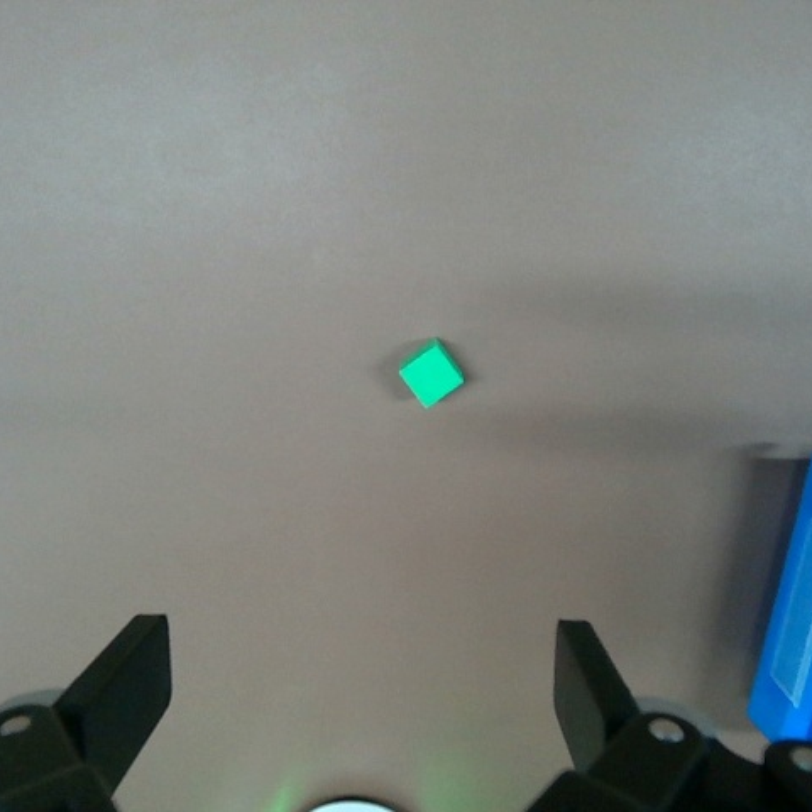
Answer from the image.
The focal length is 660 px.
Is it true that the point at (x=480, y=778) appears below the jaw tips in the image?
Yes.
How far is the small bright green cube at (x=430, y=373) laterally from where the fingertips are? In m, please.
0.029m right.
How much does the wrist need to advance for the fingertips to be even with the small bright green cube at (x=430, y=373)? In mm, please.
Around 337mm to go.
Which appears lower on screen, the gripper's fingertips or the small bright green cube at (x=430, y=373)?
The gripper's fingertips are lower in the photo.
